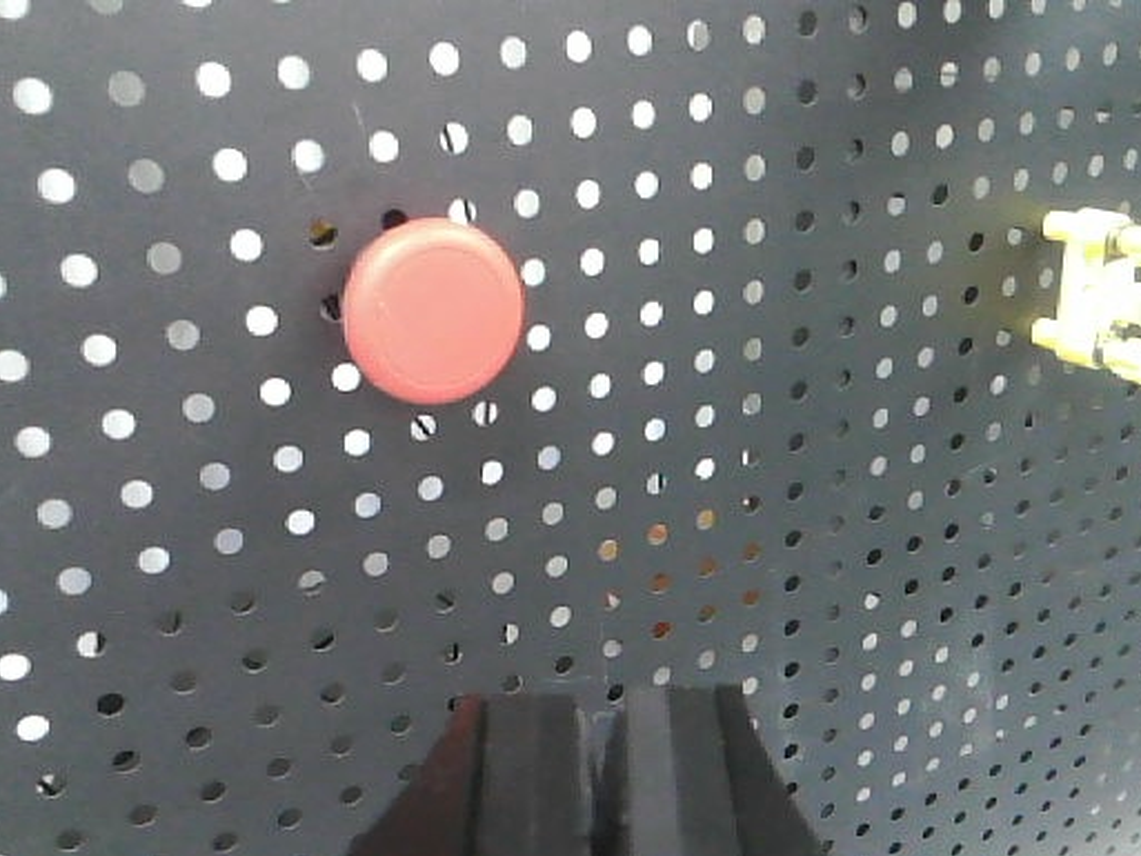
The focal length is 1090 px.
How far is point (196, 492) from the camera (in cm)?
23.8
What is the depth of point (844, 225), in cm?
29.5
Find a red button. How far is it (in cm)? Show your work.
Position in the image: (437, 310)
Endpoints: (390, 395), (473, 228)
Size in pixels = √((473 − 390)² + (395 − 228)²) = 186 px
Real size ≈ 3.8 cm
Depth = focal length × real size ÷ size in pixels = 1090 × 3.8 ÷ 186 = 22.3 cm
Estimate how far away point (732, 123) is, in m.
0.269
